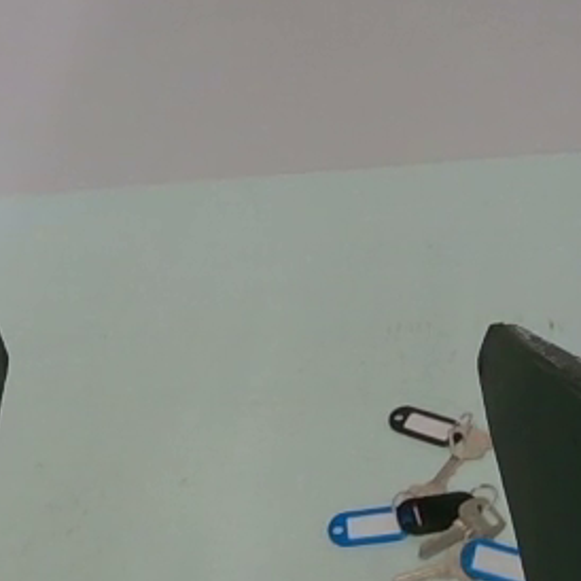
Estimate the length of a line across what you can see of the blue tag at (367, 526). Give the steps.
Actual size: about 4.0 cm
Edges: (327, 532), (396, 522)
Size in pixels = sqrt((396 - 327)^2 + (532 - 522)^2) = 70 px
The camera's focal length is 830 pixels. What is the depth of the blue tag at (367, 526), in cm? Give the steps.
Distance = focal length * actual size / size in pixels = 830 * 4.0 / 70 = 47.4 cm
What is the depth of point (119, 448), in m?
0.567
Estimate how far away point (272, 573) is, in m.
0.467
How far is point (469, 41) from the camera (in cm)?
71.1
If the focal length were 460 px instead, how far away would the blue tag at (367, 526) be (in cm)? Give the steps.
Distance = focal length * actual size / size in pixels = 460 * 4.0 / 70 = 26.3 cm
